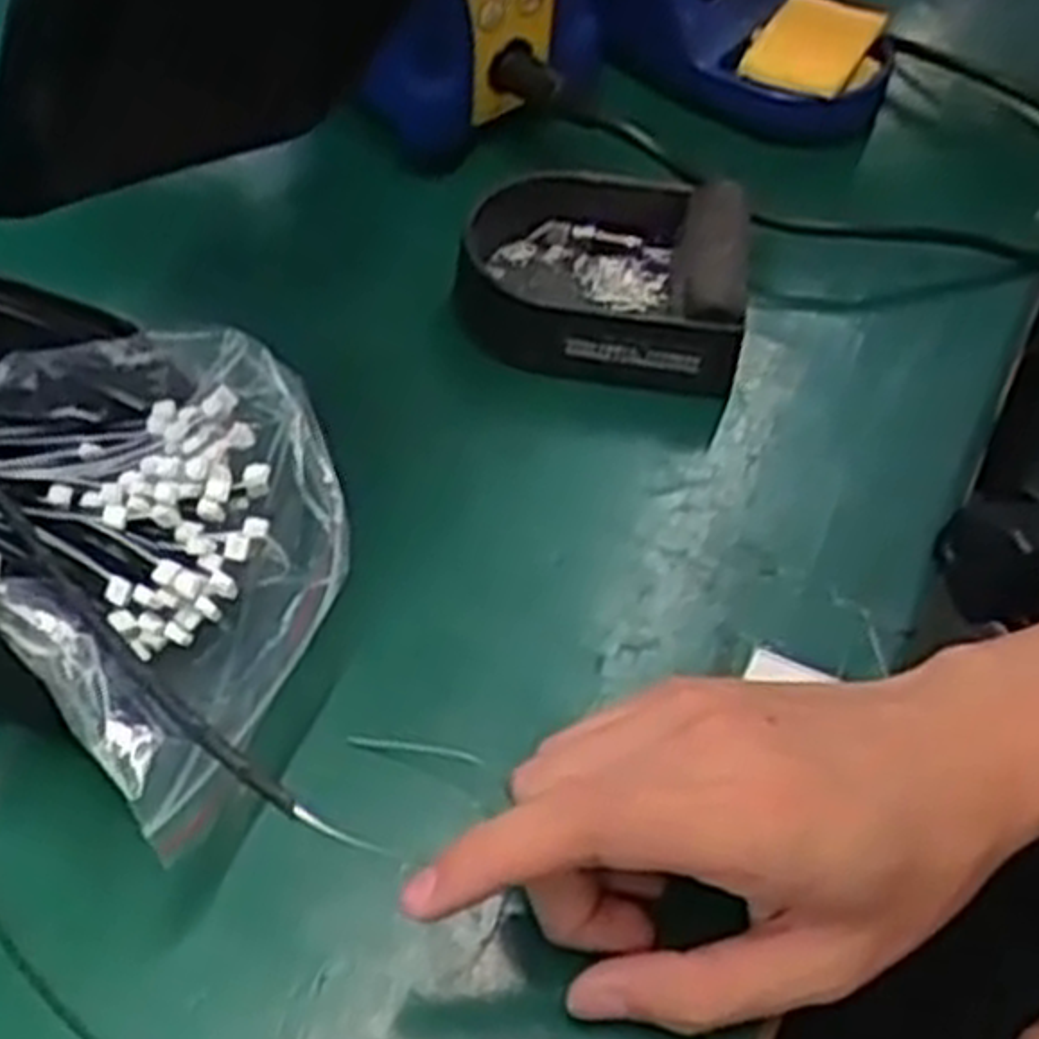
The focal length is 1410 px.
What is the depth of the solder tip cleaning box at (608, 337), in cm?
50.3
